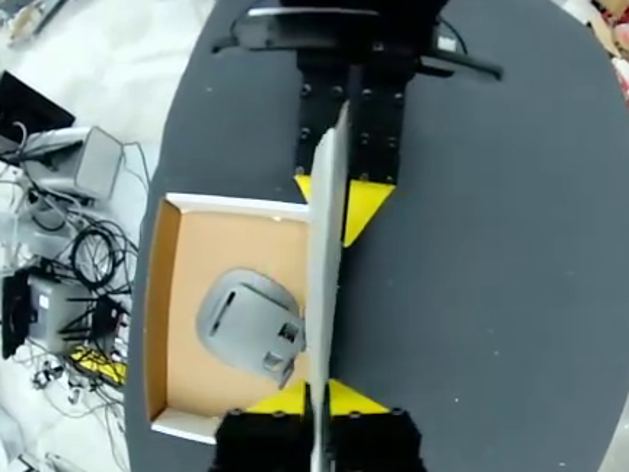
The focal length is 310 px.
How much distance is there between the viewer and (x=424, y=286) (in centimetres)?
25.8

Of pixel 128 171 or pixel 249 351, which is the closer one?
pixel 249 351

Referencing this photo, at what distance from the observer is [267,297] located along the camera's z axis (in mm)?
239

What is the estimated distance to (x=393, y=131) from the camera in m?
0.125

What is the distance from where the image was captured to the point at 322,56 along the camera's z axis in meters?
0.120

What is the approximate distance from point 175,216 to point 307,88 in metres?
0.177

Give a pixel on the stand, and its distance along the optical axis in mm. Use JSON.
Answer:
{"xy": [245, 321], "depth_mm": 235}

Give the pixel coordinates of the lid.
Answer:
[328,239]

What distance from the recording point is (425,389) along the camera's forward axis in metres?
0.245

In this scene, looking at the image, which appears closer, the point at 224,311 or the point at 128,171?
the point at 224,311

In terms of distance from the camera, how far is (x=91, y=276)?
90.3 centimetres

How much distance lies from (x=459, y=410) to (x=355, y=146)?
268mm

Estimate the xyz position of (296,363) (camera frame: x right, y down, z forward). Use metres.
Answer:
(-0.015, 0.106, 0.238)

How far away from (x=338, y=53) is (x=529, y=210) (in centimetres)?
26.9

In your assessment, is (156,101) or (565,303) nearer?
(565,303)

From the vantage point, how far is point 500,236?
0.263 m

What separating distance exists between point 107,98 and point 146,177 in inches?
25.05

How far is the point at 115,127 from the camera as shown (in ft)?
3.570

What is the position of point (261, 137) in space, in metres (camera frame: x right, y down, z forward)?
(-0.050, -0.094, 0.277)
